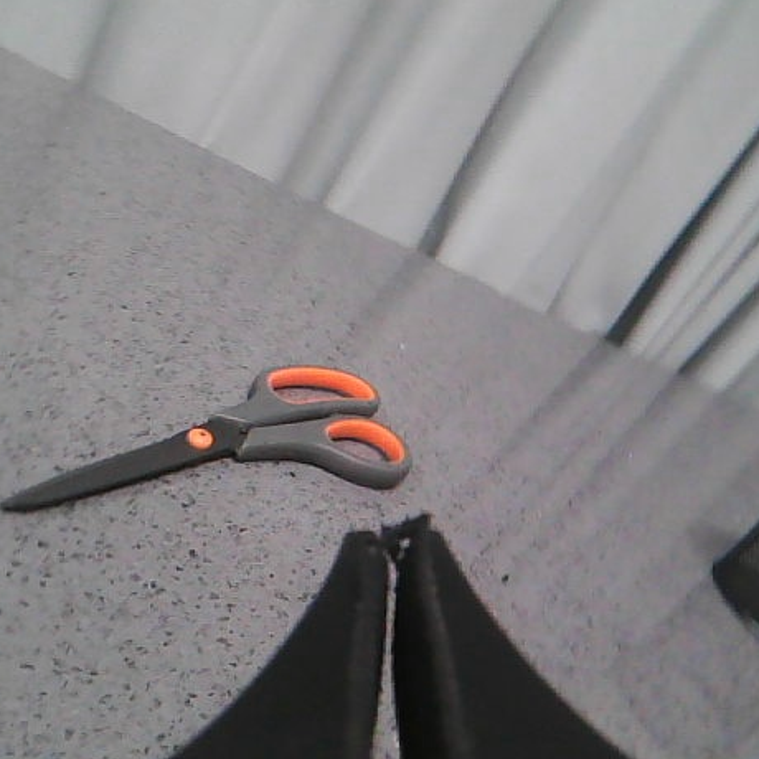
gap fingertips the scissors: 24 cm
